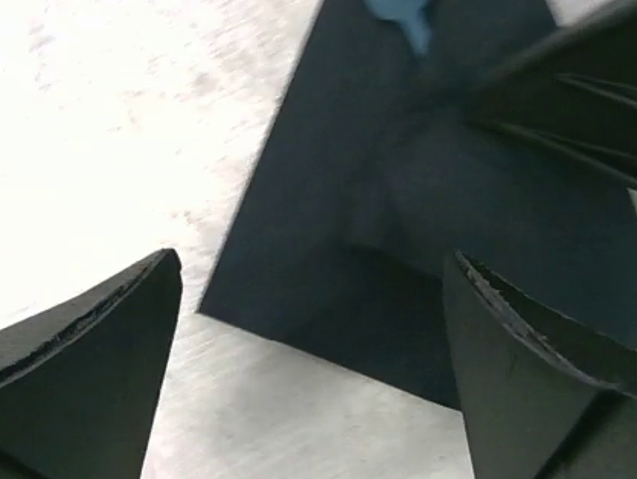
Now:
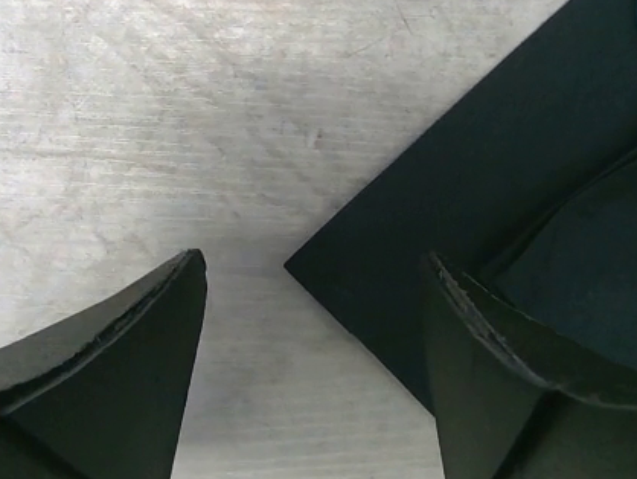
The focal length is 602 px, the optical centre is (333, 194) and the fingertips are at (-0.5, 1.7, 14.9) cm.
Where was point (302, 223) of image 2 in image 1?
[204, 280]
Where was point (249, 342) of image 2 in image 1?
[206, 388]
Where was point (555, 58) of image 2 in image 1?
[323, 77]
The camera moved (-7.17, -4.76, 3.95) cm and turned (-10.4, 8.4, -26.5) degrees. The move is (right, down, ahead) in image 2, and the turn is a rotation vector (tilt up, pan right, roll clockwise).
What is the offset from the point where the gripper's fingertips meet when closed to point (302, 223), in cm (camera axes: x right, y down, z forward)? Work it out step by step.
Match in image 1: (204, 280)
Lens distortion: small
Corrected for the turn = (204, 280) rotated by (10.4, -8.4, 26.5) degrees = (110, 85)
Parallax in x = 110 − 302 = -192 px
Pixels from centre = 110 − 333 = -223 px
Depth = (focal length × move right − pixels from centre × move ahead) / parallax = (602 × (-7.17) − (-223) × 3.95) / (-192) = (-4316.34 − (-880.85)) / (-192) = -3435.49 / (-192) = 17.9 cm
Right of the camera = (x − centre x) × depth / focal length = (302 − 333) × 17.9 / 602 = -0.9 cm
Down from the camera = (y − centre y) × depth / focal length = (223 − 194) × 17.9 / 602 = 0.9 cm
Offset = (right, down, depth) − fingertips = (-0.9, 0.9, 17.9) − (-0.5, 1.7, 14.9) = (-0.4, -0.8, 3.0) cm
Between the fingers? no
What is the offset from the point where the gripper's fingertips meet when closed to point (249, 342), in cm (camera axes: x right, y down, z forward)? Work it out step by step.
Match in image 1: (206, 388)
Lens distortion: small
Corrected for the turn = (206, 388) rotated by (10.4, -8.4, 26.5) degrees = (67, 186)
Parallax in x = 67 − 249 = -182 px
Pixels from centre = 67 − 333 = -266 px
Depth = (focal length × move right − pixels from centre × move ahead) / parallax = (602 × (-7.17) − (-266) × 3.95) / (-182) = (-4316.34 − (-1050.7)) / (-182) = -3265.64 / (-182) = 17.9 cm
Right of the camera = (x − centre x) × depth / focal length = (249 − 333) × 17.9 / 602 = -2.5 cm
Down from the camera = (y − centre y) × depth / focal length = (342 − 194) × 17.9 / 602 = 4.4 cm
Offset = (right, down, depth) − fingertips = (-2.5, 4.4, 17.9) − (-0.5, 1.7, 14.9) = (-2.0, 2.7, 3.0) cm
Between the fingers? no
